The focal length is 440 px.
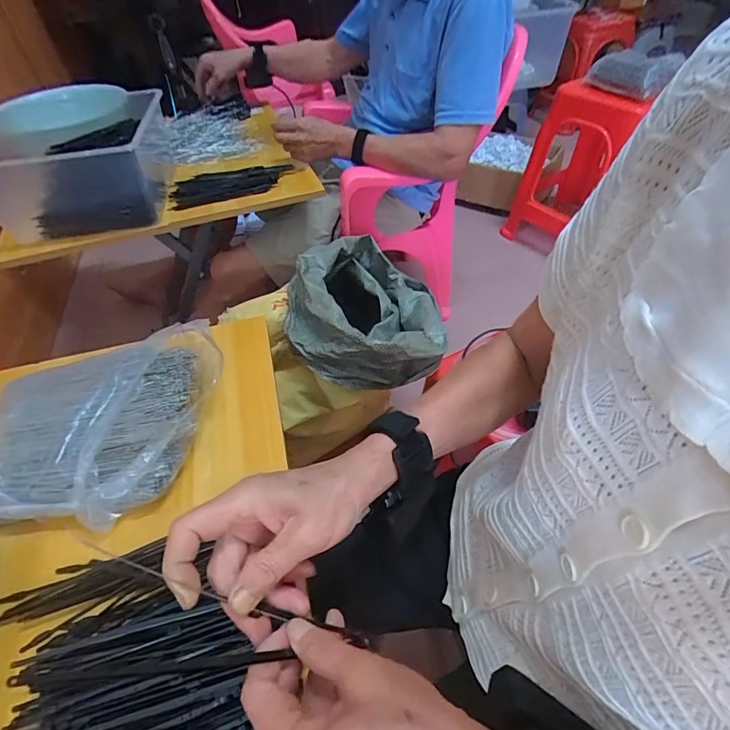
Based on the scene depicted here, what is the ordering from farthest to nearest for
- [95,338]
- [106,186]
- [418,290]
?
1. [95,338]
2. [418,290]
3. [106,186]

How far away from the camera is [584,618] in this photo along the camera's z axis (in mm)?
252

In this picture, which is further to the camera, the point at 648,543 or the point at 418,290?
the point at 418,290

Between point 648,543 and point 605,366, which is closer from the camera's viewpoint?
point 648,543

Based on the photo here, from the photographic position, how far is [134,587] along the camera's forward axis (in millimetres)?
361

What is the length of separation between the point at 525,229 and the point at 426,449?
4.886ft

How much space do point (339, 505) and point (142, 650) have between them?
0.641ft

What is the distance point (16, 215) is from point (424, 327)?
668 millimetres

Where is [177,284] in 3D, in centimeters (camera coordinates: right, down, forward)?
(-58.9, -25.2, 137.0)

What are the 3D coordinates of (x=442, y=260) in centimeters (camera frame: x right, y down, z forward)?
(22.3, -29.9, 124.7)

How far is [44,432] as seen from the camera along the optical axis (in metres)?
0.443

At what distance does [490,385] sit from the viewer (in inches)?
14.05

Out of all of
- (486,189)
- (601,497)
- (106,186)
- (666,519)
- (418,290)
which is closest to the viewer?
(666,519)

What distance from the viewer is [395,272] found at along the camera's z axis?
903 millimetres

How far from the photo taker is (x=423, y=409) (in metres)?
0.334

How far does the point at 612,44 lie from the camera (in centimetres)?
206.9

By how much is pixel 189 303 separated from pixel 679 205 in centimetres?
141.7

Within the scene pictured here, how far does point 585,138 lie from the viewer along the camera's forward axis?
1.579m

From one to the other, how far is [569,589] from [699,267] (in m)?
0.194

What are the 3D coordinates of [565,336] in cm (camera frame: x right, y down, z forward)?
(13.4, -1.9, 29.2)

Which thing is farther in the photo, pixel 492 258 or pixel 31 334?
pixel 492 258

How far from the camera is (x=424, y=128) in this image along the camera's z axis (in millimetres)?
938

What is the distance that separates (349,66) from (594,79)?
68.3cm
